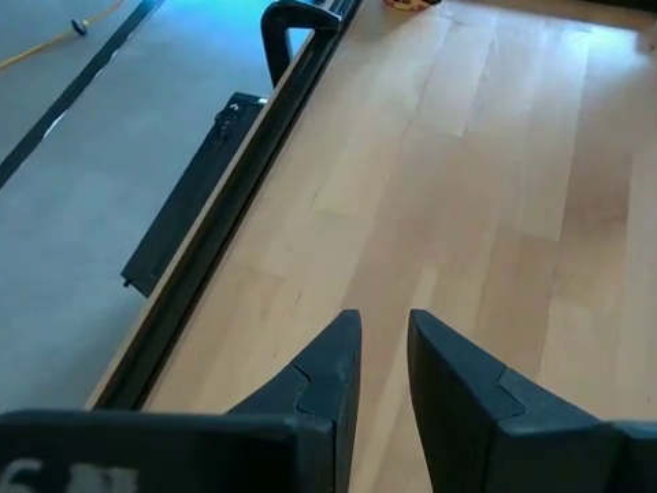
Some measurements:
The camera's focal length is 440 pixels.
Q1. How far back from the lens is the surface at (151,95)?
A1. 168.8cm

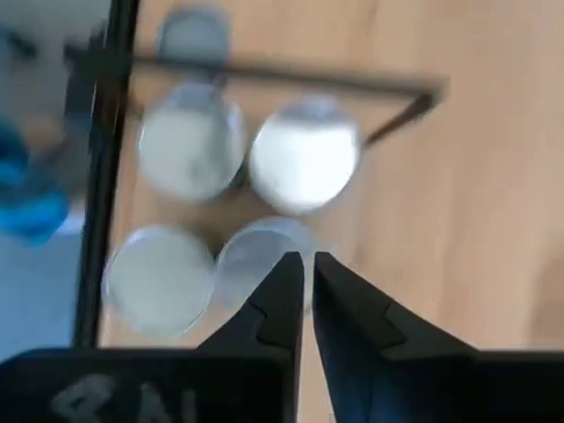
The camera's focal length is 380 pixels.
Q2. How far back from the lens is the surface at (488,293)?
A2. 38.9cm

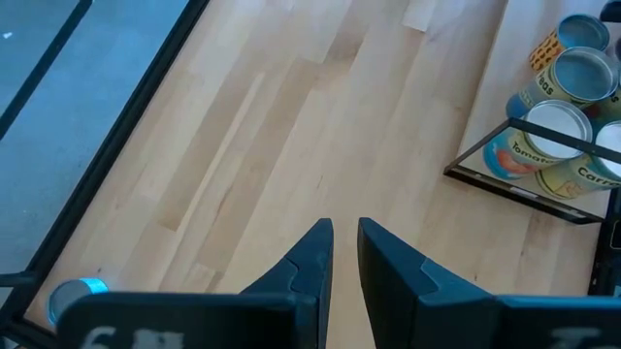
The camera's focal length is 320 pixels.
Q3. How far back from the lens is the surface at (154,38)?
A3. 157.0cm

